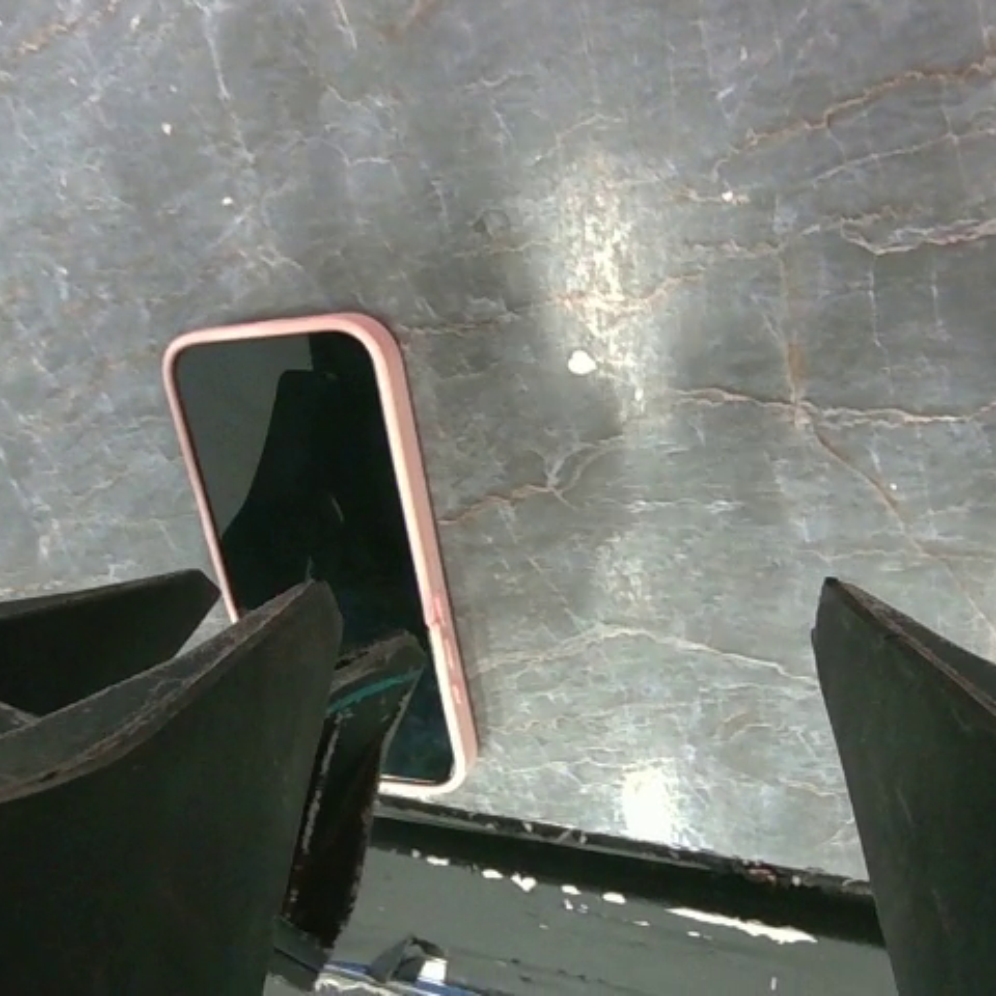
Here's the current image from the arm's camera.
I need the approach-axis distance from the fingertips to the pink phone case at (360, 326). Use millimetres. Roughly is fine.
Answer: 110
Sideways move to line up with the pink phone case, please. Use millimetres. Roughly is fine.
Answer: left: 58
